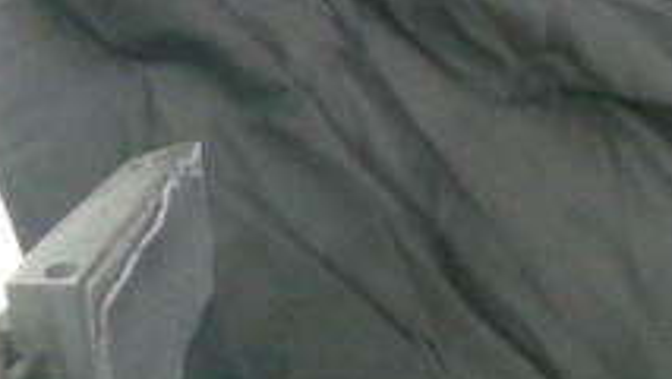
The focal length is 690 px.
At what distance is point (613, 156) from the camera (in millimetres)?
182

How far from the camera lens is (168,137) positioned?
0.16 metres

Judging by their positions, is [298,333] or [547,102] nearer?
[298,333]

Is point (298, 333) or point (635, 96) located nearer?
point (298, 333)

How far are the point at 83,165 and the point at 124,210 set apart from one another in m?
0.08

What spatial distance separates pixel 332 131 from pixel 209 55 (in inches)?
1.39

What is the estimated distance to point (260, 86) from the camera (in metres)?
0.17

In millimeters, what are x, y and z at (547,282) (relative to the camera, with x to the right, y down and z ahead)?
(50, 22, 160)

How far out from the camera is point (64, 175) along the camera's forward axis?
0.486ft

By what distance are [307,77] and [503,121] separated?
2.09 inches

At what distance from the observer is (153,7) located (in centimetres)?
16.7

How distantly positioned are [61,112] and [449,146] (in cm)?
9.0

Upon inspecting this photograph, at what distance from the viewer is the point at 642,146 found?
18.5cm

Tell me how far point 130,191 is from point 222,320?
0.07 meters

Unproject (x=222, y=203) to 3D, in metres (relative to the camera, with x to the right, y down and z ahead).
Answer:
(-0.027, 0.003, 0.166)

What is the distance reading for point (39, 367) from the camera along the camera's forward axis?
6.6cm

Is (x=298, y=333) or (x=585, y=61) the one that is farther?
(x=585, y=61)

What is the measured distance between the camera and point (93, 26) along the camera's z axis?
0.17 m

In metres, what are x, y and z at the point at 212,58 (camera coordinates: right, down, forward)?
(-0.030, -0.032, 0.168)

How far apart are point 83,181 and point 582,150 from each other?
0.12 meters

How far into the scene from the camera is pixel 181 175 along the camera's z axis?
87mm
